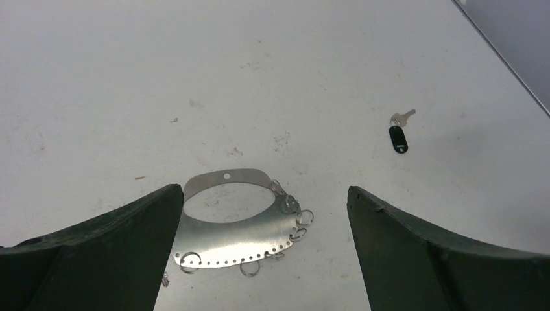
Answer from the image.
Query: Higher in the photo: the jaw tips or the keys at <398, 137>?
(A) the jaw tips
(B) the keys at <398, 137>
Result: (B)
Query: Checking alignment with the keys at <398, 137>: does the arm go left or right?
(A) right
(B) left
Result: (A)
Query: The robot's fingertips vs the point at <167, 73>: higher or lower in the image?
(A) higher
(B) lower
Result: (B)
